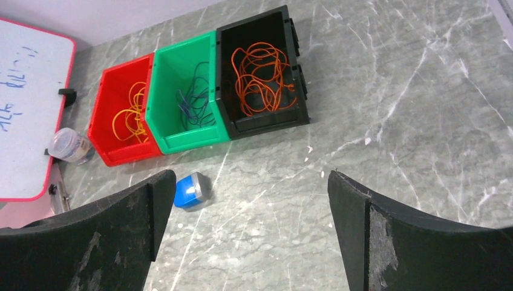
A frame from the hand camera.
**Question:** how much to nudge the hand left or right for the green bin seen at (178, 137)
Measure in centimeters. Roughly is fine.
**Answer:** Roughly 12 centimeters to the left.

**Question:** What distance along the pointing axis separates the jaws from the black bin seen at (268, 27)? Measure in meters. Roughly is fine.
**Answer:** It's 0.33 meters.

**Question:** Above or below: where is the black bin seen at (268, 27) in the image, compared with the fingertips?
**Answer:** The black bin seen at (268, 27) appears above the fingertips in the image.

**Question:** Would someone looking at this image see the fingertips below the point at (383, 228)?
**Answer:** No.

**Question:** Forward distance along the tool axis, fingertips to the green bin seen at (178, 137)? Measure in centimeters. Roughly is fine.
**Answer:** Looks like 19 centimeters.

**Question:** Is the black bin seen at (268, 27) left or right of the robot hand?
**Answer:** Right!

